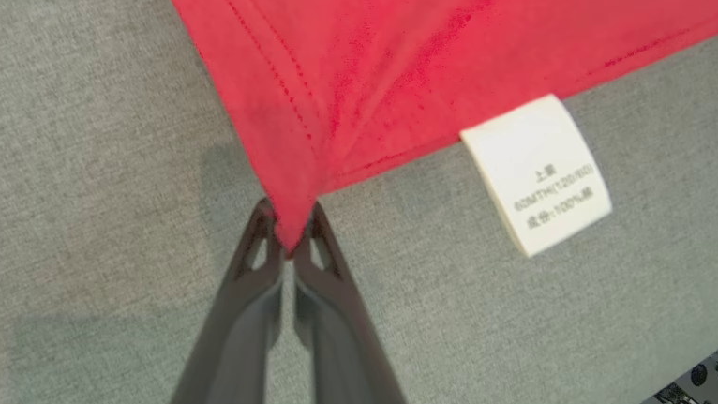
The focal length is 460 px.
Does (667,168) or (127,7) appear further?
(667,168)

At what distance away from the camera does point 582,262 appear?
243 mm

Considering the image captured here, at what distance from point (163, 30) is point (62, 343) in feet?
0.415

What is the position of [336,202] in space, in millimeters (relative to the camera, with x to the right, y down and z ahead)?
(-9, 0, 191)

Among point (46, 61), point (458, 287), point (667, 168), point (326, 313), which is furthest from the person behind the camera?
point (667, 168)

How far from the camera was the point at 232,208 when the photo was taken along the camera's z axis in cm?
17.6

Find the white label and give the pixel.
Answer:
(535, 174)

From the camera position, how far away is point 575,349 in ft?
0.826

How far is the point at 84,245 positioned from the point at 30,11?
90 millimetres

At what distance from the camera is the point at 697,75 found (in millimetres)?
262

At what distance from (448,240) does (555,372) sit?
97 millimetres

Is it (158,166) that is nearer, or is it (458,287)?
(158,166)

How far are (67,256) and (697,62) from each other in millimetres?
315

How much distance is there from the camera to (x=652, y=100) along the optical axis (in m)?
0.250

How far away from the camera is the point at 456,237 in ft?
0.700

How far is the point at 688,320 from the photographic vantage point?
0.285m

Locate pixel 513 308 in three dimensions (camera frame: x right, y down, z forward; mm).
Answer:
(71, 50, 231)

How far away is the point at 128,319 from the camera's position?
0.541 ft
